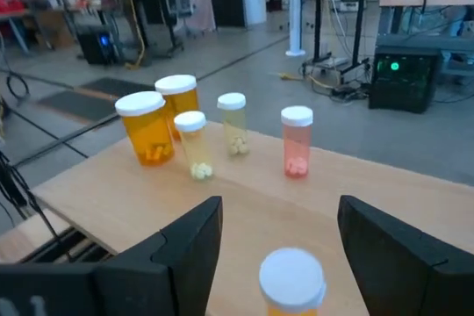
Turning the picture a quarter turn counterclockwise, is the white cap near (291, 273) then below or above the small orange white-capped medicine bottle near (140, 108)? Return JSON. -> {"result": "above"}
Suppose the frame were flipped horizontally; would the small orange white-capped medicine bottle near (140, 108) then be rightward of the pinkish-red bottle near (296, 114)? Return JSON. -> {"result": "yes"}
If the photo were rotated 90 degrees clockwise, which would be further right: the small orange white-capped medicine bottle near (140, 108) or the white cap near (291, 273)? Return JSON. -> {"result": "the small orange white-capped medicine bottle"}
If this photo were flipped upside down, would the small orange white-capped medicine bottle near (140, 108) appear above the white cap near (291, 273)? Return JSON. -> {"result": "no"}
